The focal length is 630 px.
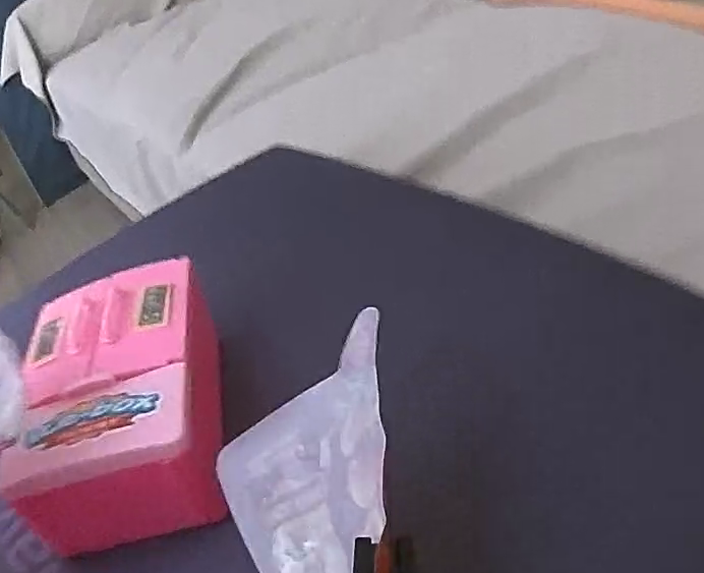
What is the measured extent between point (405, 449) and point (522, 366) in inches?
2.29

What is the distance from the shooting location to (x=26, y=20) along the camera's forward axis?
1.480 metres

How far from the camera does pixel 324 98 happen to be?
2.257 ft

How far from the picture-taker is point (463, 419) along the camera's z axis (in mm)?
219

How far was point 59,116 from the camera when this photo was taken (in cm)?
150.3

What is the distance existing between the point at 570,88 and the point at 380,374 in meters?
0.389

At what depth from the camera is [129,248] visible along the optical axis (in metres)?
0.386

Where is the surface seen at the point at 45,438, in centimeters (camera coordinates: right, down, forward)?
(-10.4, 4.7, 18.9)

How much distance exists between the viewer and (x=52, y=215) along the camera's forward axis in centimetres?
182.3

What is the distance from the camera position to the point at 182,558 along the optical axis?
19.4cm

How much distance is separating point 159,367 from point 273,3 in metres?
1.061

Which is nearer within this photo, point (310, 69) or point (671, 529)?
point (671, 529)

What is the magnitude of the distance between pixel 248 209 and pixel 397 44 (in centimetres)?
50.2

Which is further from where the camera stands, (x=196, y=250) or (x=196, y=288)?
(x=196, y=250)

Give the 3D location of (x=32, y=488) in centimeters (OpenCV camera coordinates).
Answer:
(-10.4, 6.1, 17.7)

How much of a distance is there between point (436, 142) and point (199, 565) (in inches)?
14.82

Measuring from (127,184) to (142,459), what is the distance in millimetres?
943

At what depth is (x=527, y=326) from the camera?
25.3 cm

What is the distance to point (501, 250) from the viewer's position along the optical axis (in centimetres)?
29.8

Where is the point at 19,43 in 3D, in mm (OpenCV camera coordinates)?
(-906, -711, 1482)

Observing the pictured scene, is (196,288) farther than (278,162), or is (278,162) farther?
(278,162)

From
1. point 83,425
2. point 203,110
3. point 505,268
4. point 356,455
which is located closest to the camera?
point 356,455

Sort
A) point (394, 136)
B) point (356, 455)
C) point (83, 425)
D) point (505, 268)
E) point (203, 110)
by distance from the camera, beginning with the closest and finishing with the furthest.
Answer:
point (356, 455) → point (83, 425) → point (505, 268) → point (394, 136) → point (203, 110)
